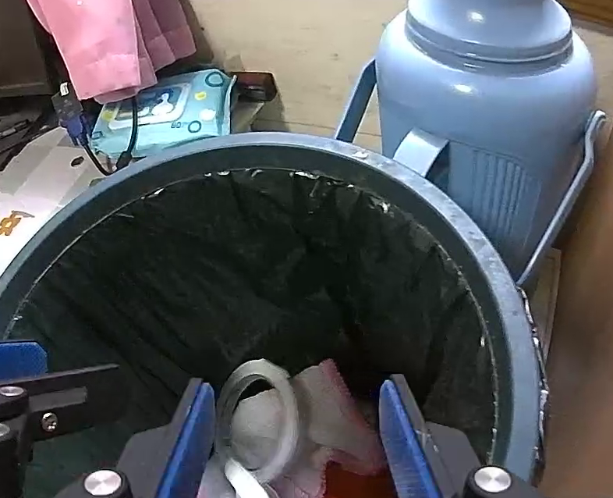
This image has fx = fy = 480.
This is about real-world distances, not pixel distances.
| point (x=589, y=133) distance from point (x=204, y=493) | 40 cm |
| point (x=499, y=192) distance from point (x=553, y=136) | 5 cm |
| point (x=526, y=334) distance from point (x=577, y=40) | 20 cm |
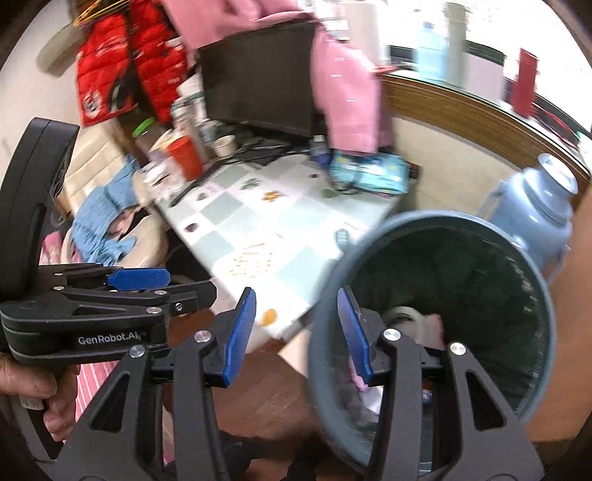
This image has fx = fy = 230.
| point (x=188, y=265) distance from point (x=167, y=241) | 36 cm |
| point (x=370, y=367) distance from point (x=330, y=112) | 48 cm |
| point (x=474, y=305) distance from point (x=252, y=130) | 79 cm |
